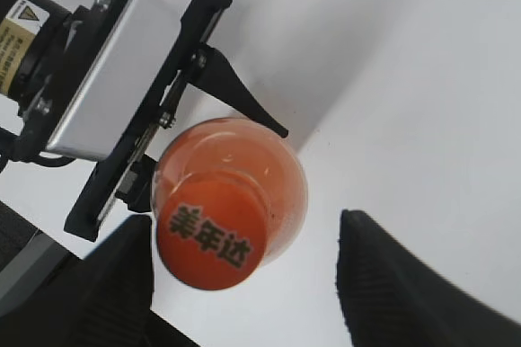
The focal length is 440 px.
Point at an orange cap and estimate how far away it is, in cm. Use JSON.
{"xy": [210, 231], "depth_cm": 10.7}
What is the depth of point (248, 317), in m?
0.36
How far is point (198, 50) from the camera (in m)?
0.24
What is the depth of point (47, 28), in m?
0.22
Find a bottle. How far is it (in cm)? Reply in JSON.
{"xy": [230, 188], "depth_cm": 10.8}
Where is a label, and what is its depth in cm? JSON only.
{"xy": [17, 31], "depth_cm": 21.0}
